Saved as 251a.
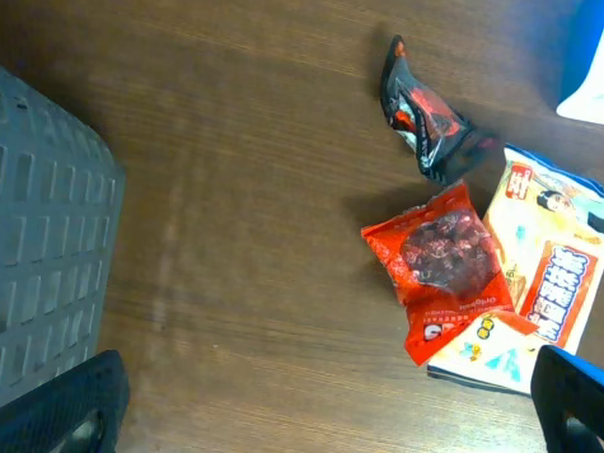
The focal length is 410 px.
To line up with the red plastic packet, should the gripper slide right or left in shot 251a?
right
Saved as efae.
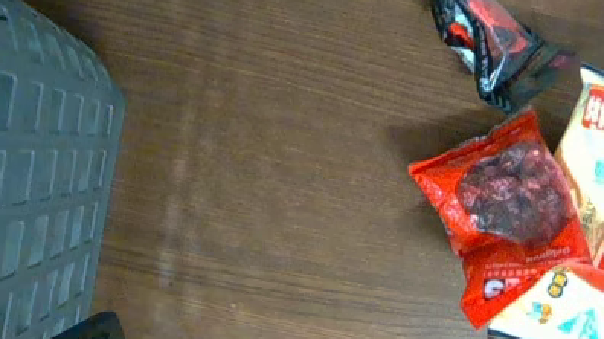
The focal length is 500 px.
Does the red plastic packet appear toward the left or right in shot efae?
right
